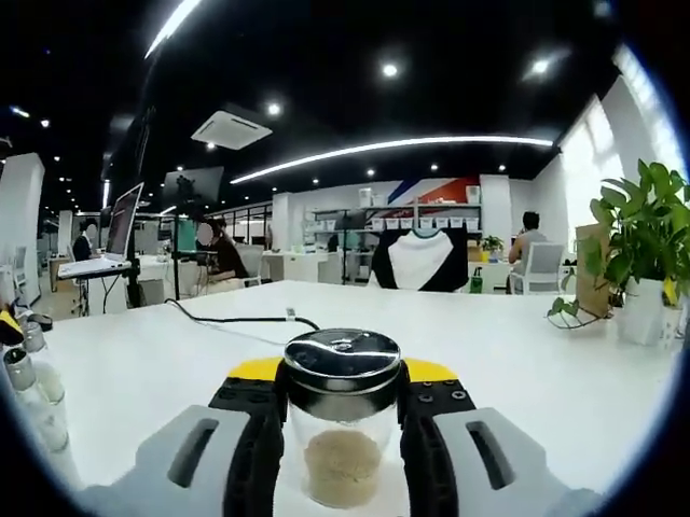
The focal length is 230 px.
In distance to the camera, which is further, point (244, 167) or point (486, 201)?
point (244, 167)

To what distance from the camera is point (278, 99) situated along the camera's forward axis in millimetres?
2391

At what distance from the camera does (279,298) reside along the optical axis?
27.17 inches

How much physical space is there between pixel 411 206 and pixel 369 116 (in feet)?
7.343

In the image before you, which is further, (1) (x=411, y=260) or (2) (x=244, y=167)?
(2) (x=244, y=167)

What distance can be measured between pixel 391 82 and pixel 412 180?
296.6 cm

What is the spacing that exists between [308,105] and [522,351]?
336.5cm

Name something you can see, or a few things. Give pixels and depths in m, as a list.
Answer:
- upright seasoning bottle (341, 425): 0.083 m
- white counter (518, 345): 0.293 m

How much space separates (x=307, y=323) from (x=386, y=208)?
491.4cm

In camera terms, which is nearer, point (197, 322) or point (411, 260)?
point (197, 322)

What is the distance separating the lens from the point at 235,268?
2.046m

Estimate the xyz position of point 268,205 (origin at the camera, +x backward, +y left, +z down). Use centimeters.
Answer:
(-524.7, 178.4, -131.3)

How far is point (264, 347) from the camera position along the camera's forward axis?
1.121 ft

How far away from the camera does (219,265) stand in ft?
6.519

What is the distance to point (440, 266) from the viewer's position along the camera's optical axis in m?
0.836

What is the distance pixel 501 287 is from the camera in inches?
78.98

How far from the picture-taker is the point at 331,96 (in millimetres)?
2446

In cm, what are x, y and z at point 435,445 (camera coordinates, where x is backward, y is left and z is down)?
(-4.3, -2.5, 5.1)
